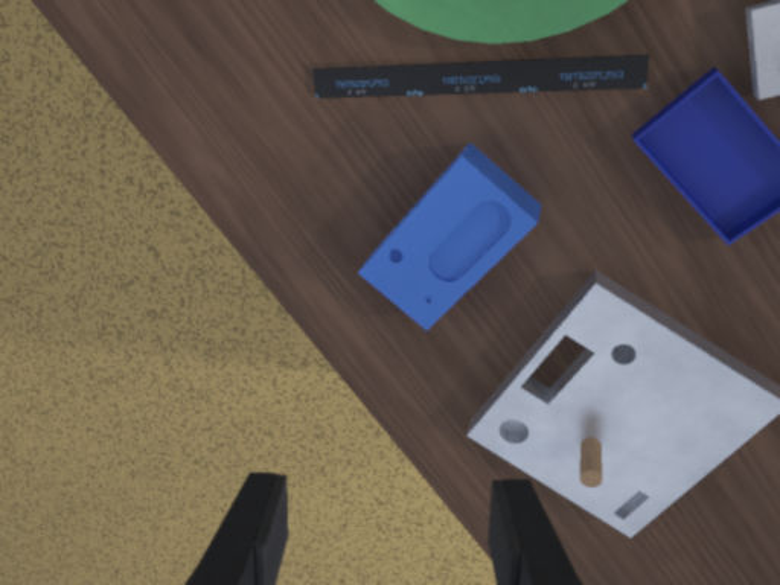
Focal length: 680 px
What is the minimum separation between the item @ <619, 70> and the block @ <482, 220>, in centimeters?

3.0

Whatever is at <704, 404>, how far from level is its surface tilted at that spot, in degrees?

0

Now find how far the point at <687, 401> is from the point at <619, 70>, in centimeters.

21.2

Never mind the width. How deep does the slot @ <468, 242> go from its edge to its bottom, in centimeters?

0.4

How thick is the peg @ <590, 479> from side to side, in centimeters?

1.4

